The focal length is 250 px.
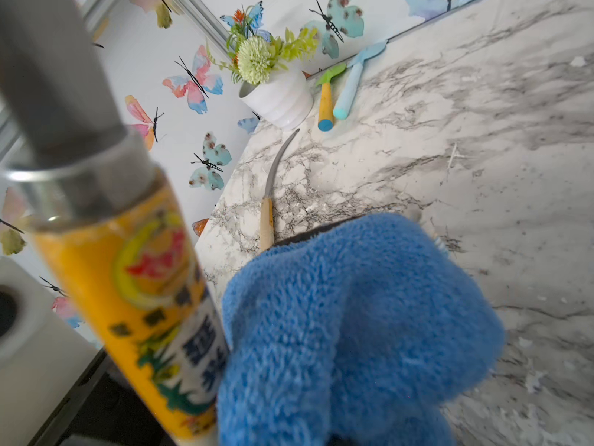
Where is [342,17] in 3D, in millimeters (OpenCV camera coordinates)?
(85, -367, 482)

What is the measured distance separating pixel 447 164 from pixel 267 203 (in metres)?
0.271

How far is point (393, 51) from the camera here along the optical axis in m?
0.422

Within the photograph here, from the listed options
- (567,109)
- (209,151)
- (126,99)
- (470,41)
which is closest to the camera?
(567,109)

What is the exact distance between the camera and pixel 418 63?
14.47 inches

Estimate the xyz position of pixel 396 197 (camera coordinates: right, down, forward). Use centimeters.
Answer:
(11.2, -2.7, 29.4)

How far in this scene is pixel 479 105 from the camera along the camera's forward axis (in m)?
0.278

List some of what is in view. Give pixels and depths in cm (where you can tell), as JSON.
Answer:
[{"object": "fluffy blue rag", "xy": [347, 328]}, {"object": "white flower pot", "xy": [277, 96], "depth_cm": 45.8}]

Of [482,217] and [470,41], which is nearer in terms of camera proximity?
[482,217]

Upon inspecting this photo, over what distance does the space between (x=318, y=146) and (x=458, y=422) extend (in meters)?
0.370

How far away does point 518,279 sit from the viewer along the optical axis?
19.6cm

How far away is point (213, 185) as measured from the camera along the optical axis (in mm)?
686

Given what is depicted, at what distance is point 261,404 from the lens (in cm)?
5.2

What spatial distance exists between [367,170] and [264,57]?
0.242m

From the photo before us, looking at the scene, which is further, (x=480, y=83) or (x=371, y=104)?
(x=371, y=104)

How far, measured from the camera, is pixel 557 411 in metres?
0.159

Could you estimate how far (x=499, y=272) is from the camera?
0.673 feet

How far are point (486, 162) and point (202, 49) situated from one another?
2.181ft
